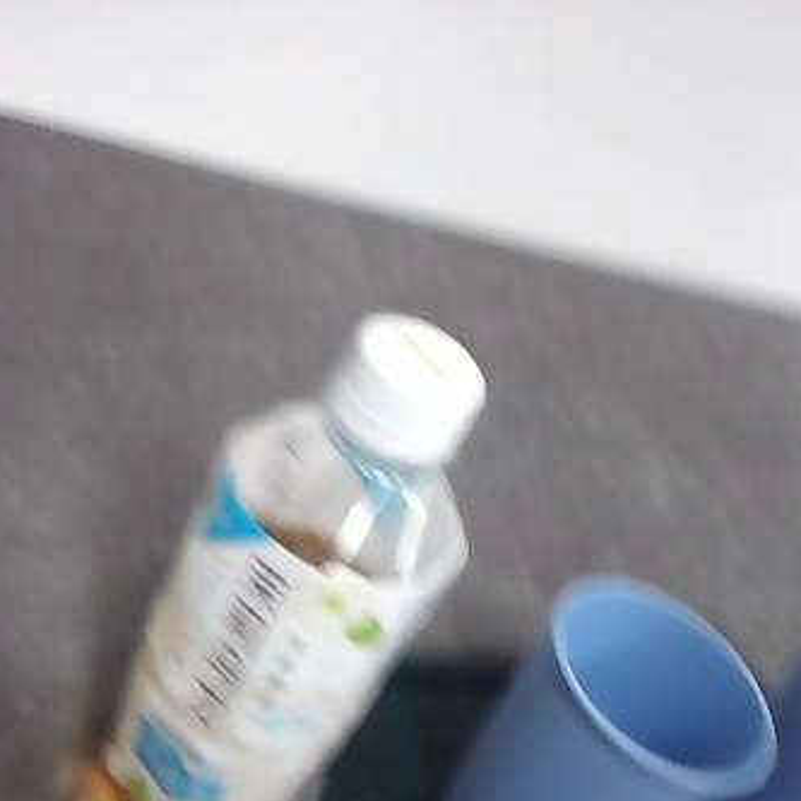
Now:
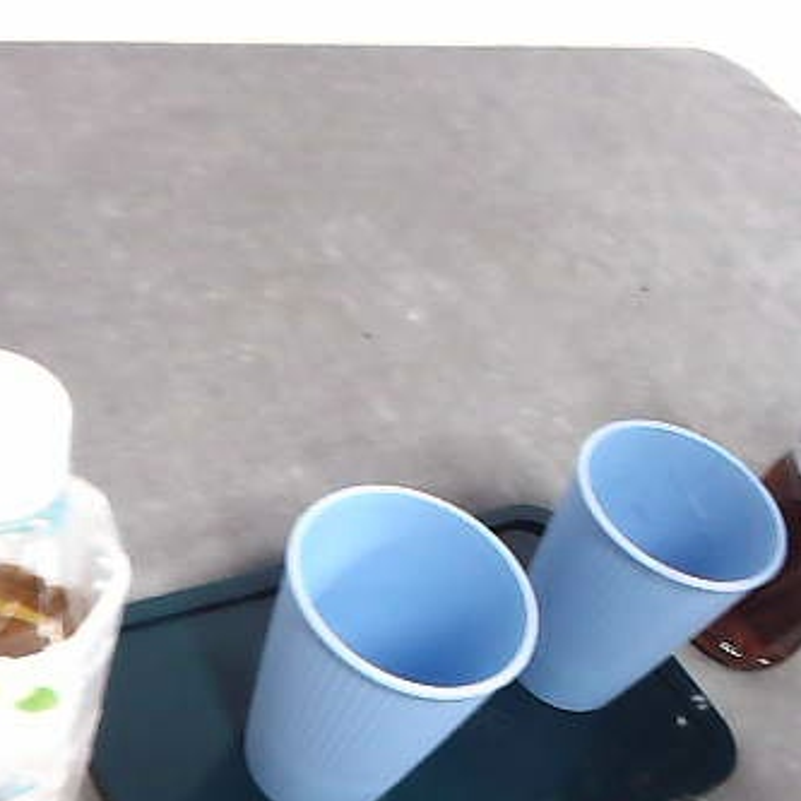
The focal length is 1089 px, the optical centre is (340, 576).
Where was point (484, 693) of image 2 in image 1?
[708, 795]
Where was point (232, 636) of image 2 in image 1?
[443, 721]
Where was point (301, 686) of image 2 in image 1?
[530, 745]
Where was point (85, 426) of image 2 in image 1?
hidden
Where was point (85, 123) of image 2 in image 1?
[400, 272]
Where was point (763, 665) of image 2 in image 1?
out of view
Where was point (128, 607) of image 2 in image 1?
hidden
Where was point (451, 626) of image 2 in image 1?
[675, 739]
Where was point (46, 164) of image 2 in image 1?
[362, 295]
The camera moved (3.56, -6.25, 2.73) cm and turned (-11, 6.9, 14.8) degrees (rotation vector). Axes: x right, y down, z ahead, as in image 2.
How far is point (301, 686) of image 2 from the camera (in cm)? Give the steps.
Same point in image 1: (530, 745)
Lens distortion: small
Without the rotation = (530, 745) rotated by (11, -6.9, -14.8) degrees = (406, 500)
Shift in y = 500 - 686 = -186 px
Pixels from centre = 500 - 576 = -76 px
Depth = (focal length * move down - pixels from centre * move ahead) / shift = (1089 * (-6.25) - (-76) * 2.73) / (-186) = (-6806.25 - (-207.48)) / (-186) = -6598.77 / (-186) = 35.5 cm
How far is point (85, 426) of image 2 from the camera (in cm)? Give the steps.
Same point in image 1: hidden, so can't triangulate
Estimated depth ~ 50.0 cm
